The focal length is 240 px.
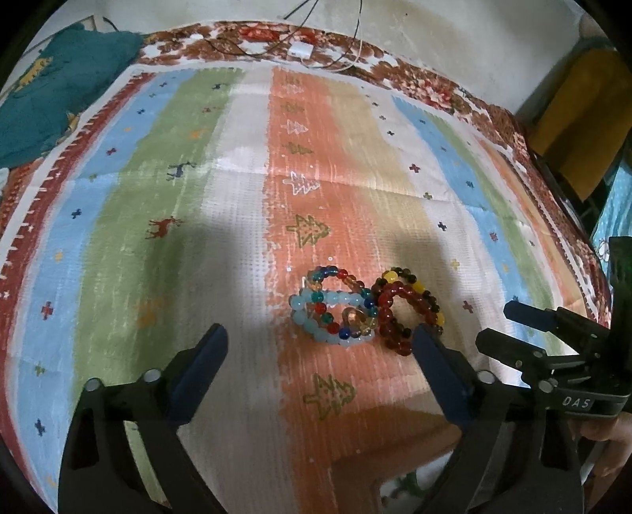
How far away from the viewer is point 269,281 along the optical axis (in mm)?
199

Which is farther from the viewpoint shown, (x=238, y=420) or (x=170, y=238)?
(x=170, y=238)

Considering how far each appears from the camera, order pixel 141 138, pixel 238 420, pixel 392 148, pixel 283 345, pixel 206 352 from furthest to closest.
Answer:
1. pixel 392 148
2. pixel 141 138
3. pixel 283 345
4. pixel 238 420
5. pixel 206 352

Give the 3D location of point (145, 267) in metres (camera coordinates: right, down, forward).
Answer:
(-0.149, 0.005, 0.169)

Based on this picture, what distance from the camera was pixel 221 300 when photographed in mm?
178

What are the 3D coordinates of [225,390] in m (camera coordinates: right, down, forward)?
(-0.067, 0.091, 0.145)

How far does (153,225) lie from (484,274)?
40.3cm

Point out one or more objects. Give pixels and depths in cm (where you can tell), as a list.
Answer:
- teal cushion [47,99]
- striped cloth [158,237]: 18.5 cm

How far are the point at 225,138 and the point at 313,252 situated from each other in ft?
0.656

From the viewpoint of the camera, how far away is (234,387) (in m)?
0.148

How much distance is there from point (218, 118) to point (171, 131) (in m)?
0.074

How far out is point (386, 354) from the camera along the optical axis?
19.6 cm

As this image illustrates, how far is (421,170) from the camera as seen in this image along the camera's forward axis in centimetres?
36.4

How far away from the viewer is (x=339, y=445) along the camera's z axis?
147 millimetres

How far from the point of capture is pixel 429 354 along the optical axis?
0.091 meters

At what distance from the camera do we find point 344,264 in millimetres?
228

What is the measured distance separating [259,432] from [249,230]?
171 mm

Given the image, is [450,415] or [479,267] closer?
[450,415]
